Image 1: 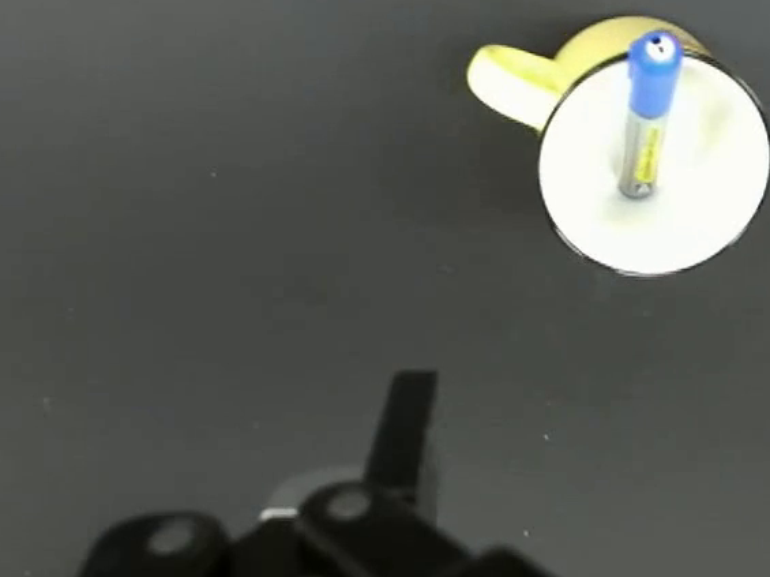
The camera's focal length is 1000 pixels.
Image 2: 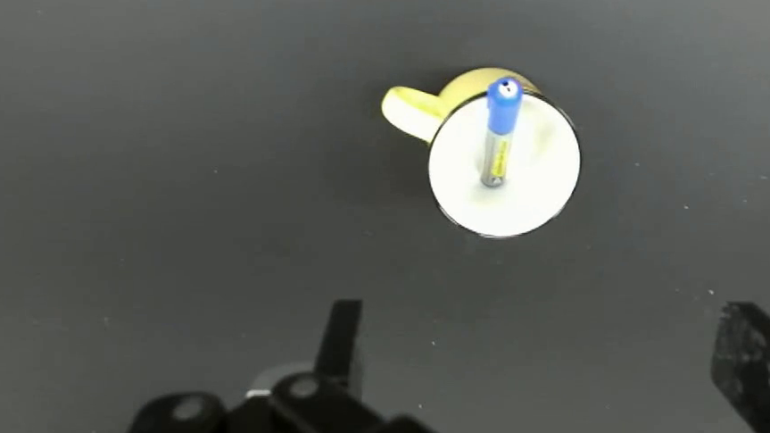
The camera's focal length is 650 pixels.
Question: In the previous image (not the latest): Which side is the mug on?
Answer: Right

